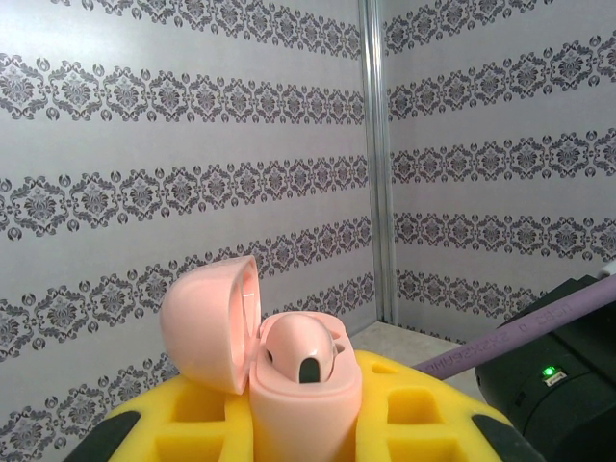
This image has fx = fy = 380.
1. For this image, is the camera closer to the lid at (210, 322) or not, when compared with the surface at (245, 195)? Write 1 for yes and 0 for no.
1
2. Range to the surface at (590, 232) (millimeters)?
592 mm
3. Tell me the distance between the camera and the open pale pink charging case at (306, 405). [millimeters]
60 mm
